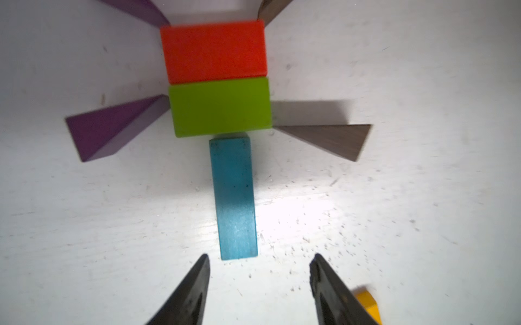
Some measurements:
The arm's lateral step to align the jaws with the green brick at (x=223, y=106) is 2.2 cm left.
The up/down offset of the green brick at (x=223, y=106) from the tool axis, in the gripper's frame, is 6.4 cm up.
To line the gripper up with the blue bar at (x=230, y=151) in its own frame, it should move 2.1 cm left and 3.3 cm up.
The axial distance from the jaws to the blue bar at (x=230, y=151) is 5.8 cm.
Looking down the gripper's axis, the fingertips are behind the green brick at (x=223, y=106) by 5.1 cm.
